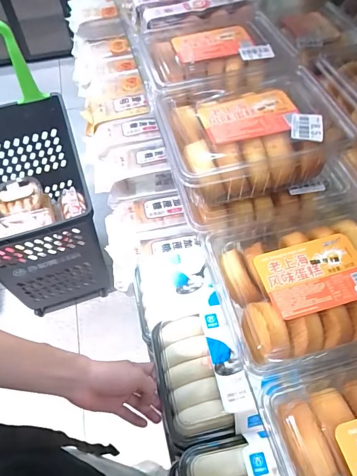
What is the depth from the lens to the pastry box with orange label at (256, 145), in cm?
40.3
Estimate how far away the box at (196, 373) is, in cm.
45.1
